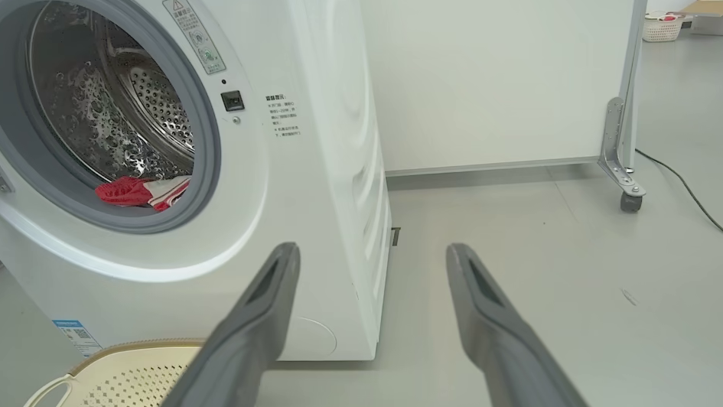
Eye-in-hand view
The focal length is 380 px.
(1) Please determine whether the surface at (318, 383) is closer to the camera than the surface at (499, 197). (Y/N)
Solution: Y
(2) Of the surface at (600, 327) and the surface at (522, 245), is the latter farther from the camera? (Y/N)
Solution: Y
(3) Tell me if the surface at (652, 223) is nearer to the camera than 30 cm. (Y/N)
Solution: N
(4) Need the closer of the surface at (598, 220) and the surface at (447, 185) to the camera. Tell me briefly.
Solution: Should be the surface at (598, 220).
